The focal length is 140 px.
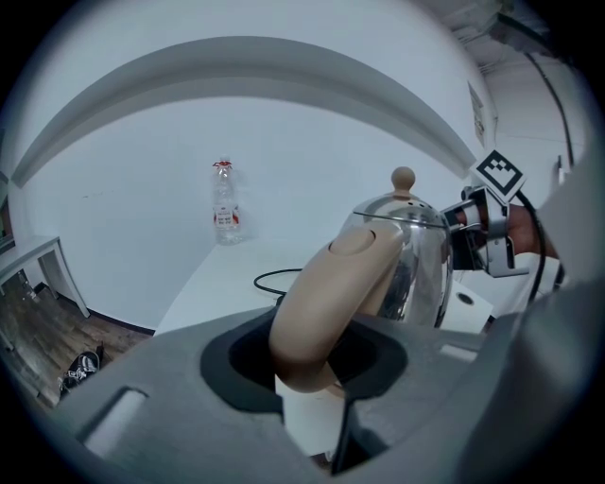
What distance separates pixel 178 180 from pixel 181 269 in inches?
15.18

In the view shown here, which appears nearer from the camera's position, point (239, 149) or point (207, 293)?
point (207, 293)

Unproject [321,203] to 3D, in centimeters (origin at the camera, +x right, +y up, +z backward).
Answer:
(8.0, 15.5, -58.5)

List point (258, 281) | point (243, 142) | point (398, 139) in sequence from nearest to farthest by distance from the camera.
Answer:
point (258, 281) → point (243, 142) → point (398, 139)

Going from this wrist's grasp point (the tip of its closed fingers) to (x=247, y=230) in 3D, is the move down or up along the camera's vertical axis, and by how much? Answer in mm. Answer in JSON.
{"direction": "up", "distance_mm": 95}

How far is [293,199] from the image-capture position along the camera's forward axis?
21.76 inches

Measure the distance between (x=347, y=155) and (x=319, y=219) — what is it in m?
0.302

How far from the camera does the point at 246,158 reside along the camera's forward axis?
1.495ft

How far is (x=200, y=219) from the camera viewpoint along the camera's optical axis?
0.486 meters

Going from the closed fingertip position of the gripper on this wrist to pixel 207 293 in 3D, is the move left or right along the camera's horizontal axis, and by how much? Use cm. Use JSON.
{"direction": "left", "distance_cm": 21.1}

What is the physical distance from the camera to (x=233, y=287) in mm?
292

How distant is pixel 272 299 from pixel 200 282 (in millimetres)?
180

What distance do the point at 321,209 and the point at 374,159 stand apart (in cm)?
34.8

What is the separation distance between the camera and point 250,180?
1.600 feet

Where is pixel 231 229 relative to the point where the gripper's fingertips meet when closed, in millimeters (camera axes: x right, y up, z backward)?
(-257, 93, -354)

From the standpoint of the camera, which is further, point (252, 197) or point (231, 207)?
point (252, 197)

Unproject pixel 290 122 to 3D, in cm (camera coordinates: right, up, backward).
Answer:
(-4.5, 44.2, -44.2)

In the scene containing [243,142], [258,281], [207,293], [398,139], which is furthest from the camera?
[398,139]

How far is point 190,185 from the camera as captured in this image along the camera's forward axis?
0.434m

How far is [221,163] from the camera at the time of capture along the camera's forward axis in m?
0.434

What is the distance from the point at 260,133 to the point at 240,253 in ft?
1.421

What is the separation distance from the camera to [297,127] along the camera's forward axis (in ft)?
1.489

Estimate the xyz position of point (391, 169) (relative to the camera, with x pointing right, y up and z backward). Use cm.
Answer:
(43.9, 35.1, -59.6)

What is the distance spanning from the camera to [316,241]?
60.1cm

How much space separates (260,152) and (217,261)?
1.318 feet

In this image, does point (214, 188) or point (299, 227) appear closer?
point (214, 188)

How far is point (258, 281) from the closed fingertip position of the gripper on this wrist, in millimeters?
243
